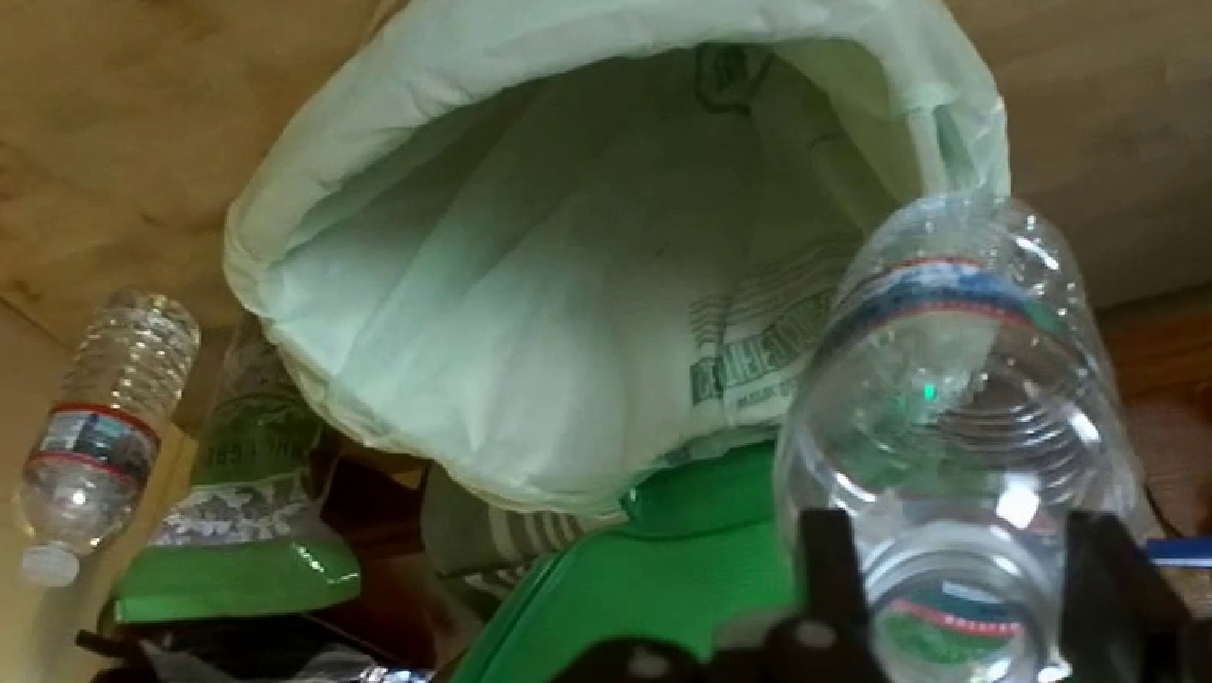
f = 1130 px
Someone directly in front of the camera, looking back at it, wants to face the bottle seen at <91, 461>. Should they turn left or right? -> Right.
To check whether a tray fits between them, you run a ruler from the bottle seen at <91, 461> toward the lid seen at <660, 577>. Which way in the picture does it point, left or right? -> Right.
